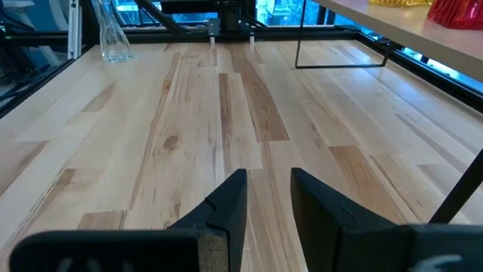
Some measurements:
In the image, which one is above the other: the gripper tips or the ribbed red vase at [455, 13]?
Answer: The ribbed red vase at [455, 13]
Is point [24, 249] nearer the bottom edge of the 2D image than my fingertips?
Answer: Yes
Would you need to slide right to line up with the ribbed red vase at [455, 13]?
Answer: Yes
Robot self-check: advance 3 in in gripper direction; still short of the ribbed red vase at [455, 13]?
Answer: Yes
